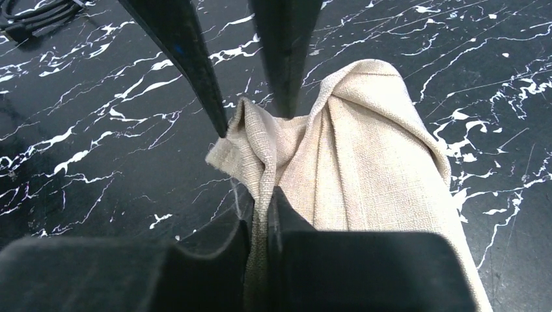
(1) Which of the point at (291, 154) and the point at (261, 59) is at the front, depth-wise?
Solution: the point at (291, 154)
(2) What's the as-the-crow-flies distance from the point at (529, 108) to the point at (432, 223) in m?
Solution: Roughly 0.122 m.
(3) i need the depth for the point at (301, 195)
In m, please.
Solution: Roughly 0.171 m.
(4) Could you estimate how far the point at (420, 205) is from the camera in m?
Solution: Around 0.149 m.
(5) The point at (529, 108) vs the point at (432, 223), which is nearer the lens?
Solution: It looks like the point at (432, 223) is nearer.
